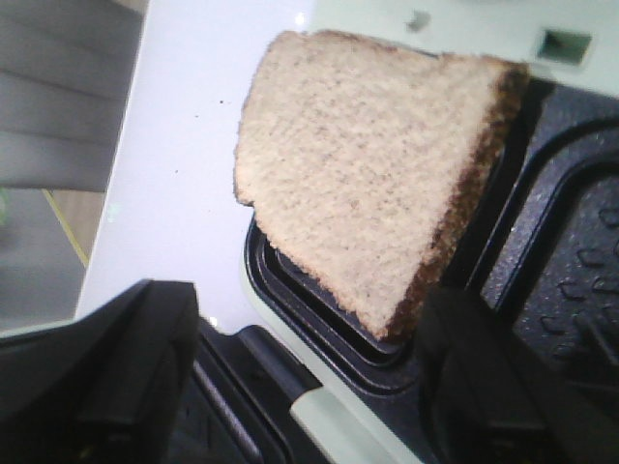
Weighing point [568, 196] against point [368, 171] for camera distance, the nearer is point [568, 196].
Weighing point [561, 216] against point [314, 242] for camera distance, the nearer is point [561, 216].
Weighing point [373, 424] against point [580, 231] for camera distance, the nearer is point [580, 231].
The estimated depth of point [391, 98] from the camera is 7.2 in.
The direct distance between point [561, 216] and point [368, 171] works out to 2.7 in.
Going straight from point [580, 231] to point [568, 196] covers 0.5 in.
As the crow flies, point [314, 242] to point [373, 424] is 3.1 in.
